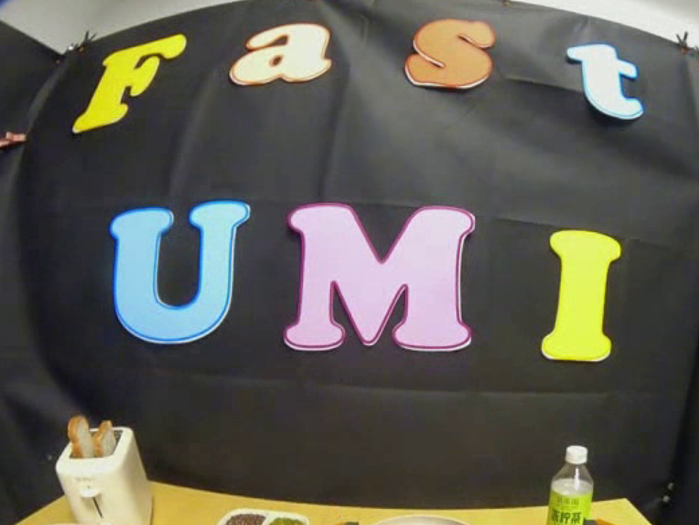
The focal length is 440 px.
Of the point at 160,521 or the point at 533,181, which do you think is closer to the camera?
the point at 160,521

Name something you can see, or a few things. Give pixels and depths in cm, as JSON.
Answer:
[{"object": "green drink bottle", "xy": [566, 505], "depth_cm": 42.2}]

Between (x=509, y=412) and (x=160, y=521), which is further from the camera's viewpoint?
(x=509, y=412)

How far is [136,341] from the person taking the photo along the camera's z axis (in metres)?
0.82

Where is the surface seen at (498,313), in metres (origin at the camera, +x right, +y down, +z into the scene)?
(0.273, 0.105, 0.770)

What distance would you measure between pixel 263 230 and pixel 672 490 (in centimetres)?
112.7

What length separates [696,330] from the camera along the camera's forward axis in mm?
736

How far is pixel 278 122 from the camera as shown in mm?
859

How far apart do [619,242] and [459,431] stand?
1.803ft

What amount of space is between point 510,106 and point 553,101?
104 mm

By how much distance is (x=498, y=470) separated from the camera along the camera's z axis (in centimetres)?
71.5

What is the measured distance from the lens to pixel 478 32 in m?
0.87

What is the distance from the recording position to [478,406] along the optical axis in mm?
741

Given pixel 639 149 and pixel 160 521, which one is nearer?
pixel 160 521

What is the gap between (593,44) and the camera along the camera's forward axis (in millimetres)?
855

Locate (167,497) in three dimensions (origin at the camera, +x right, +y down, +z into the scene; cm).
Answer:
(-39.6, 47.3, 68.9)

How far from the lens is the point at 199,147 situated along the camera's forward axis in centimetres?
86.6

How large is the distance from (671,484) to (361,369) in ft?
2.62
